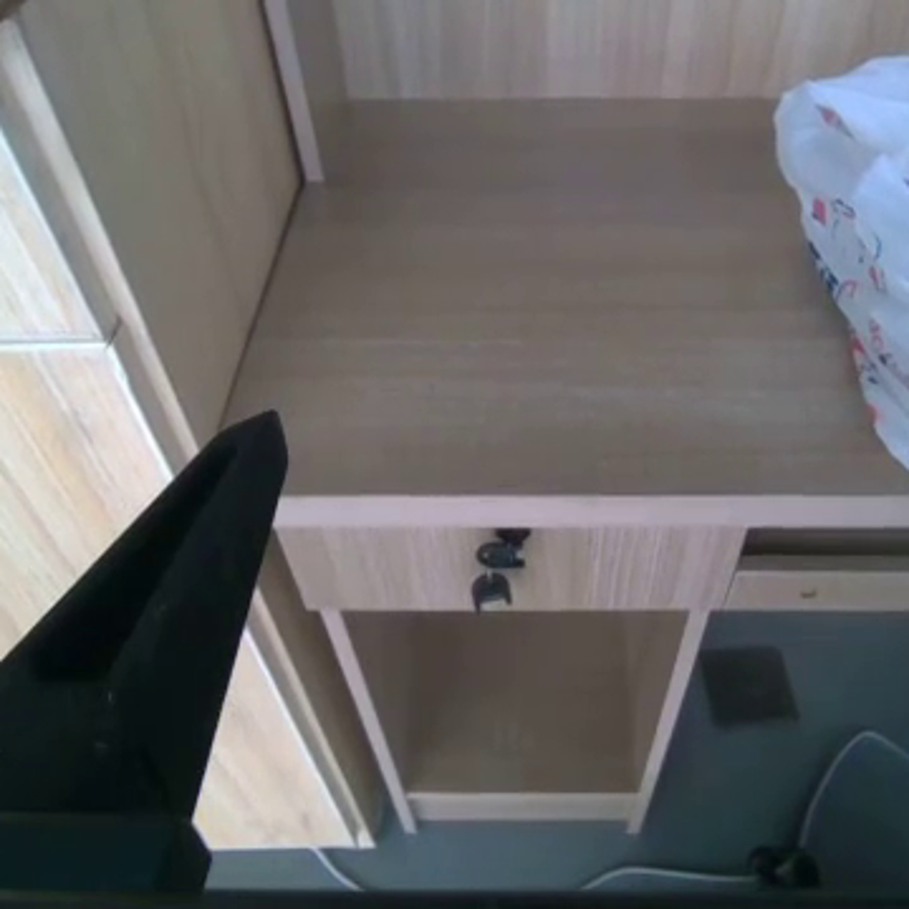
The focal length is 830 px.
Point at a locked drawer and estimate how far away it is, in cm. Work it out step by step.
Location: (372, 569)
Edges: (294, 569), (733, 569)
Size in the image = 733 - 294 = 439 px
Actual size ~ 28.5 cm
Distance from the camera = focal length * actual size / size in the image = 830 * 28.5 / 439 = 53.9 cm
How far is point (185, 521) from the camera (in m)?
0.103
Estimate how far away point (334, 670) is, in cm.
72.6
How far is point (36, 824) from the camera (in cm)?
6.6
